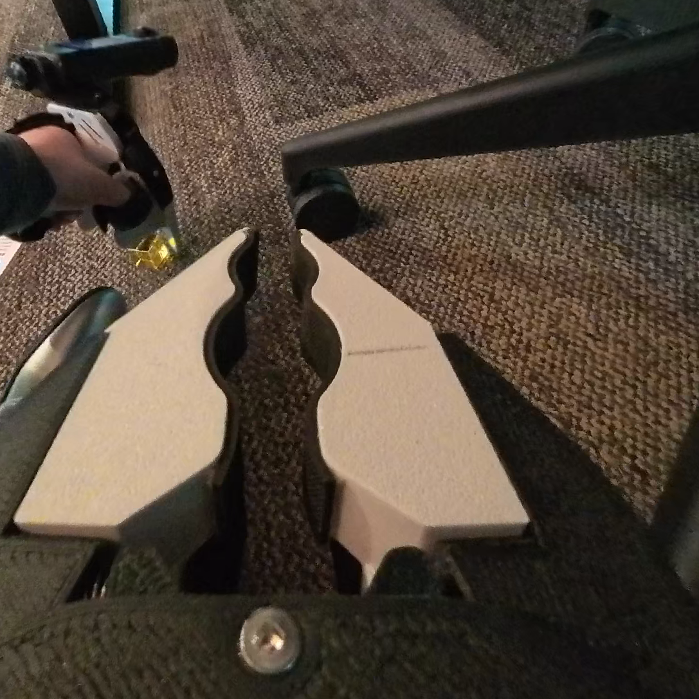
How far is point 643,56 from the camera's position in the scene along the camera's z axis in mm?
288

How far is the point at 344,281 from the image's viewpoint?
110mm

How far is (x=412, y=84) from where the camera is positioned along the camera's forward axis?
62.4cm

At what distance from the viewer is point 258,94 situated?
64.0 centimetres

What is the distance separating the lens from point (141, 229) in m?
0.391

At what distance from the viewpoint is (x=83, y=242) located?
0.498 meters

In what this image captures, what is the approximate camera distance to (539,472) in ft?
0.255

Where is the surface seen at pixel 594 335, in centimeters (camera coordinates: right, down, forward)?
(17.3, -1.5, 40.8)

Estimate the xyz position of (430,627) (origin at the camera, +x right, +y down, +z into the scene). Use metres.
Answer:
(0.007, 0.026, 0.057)

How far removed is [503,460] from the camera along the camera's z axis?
0.258 ft

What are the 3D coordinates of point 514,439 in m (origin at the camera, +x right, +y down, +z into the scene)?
(0.023, 0.012, 0.082)

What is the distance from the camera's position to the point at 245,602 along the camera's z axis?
5.6cm
